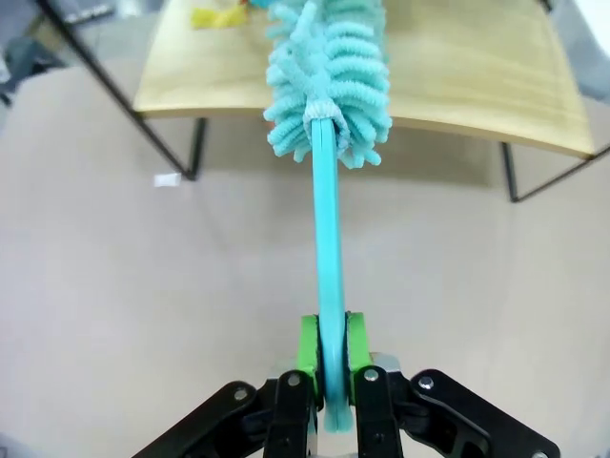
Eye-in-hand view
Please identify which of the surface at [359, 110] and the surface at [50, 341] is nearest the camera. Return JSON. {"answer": "surface at [359, 110]"}
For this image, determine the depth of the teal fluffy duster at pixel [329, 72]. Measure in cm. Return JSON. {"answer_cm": 15.9}
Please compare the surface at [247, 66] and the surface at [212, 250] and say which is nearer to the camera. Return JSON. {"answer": "surface at [247, 66]"}
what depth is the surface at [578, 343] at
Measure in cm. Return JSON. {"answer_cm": 36.0}
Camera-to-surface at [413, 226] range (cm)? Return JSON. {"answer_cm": 38.5}
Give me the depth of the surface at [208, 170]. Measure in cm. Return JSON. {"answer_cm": 39.2}
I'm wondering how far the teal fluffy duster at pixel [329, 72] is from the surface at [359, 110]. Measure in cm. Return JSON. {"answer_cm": 2.4}
